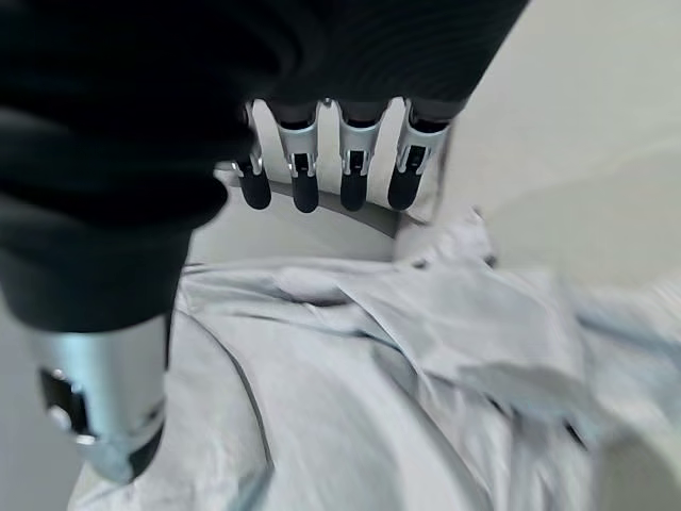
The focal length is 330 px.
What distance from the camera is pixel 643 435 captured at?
0.189 m

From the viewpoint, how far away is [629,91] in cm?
25.6

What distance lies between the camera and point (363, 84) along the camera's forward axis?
0.070m

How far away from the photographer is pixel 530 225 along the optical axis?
0.297 meters

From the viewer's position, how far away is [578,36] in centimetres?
30.5

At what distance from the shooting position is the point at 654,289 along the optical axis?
198mm

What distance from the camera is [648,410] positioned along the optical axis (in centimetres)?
18.9

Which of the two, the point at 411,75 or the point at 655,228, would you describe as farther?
the point at 655,228

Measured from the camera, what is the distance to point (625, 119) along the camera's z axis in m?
0.254

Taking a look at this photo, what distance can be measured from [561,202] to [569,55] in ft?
0.486

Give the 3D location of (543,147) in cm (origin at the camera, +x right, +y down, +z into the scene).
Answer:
(20.0, -11.4, 30.9)

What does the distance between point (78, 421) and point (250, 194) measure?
14.1 centimetres

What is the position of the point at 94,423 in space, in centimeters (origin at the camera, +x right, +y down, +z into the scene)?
(-4.4, 2.9, 6.4)

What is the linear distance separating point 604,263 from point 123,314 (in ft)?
0.956

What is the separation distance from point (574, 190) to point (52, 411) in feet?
1.120

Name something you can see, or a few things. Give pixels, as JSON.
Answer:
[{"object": "wrinkled shirt", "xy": [404, 362]}]

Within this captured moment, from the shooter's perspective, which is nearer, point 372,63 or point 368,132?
point 372,63
